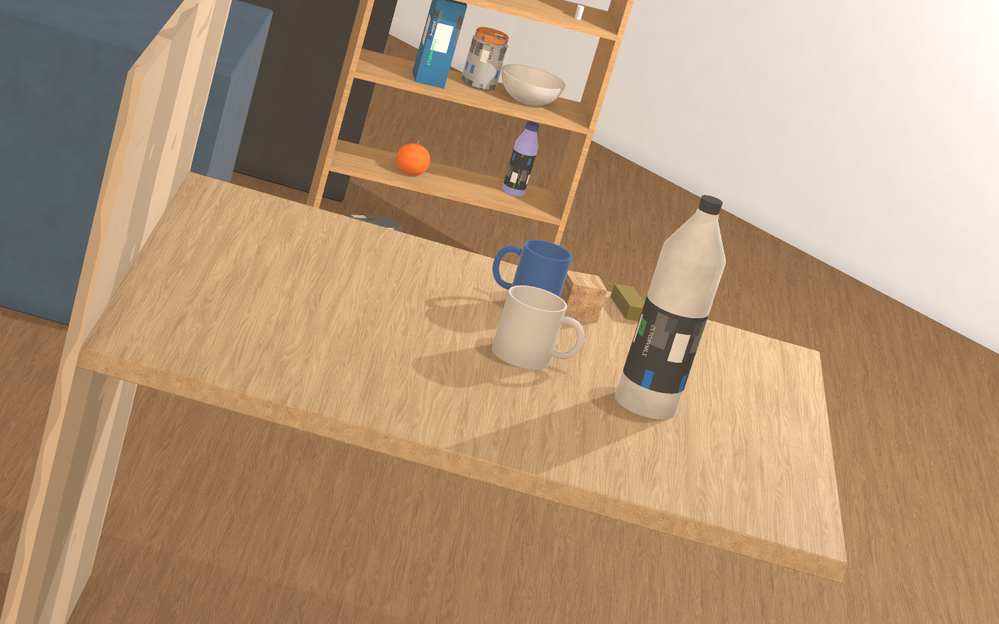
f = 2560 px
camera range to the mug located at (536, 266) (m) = 3.7
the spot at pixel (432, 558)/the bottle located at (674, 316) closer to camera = bottle located at (674, 316)
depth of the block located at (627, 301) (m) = 3.8
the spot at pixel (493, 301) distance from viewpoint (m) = 3.8
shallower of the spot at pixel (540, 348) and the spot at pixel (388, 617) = spot at pixel (540, 348)
